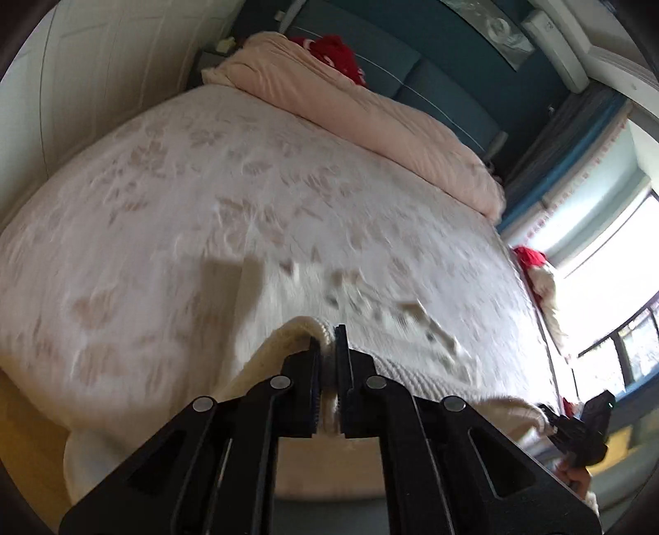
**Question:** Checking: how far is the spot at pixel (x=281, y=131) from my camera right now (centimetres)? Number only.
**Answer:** 68.2

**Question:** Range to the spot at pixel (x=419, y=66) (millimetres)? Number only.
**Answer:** 1283

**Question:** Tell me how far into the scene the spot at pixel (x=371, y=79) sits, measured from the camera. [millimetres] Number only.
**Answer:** 1342

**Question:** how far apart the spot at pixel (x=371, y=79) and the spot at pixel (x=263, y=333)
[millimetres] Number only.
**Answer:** 1744

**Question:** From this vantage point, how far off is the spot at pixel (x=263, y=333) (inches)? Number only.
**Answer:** 11.9

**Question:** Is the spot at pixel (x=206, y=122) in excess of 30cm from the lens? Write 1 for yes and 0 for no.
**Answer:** 1

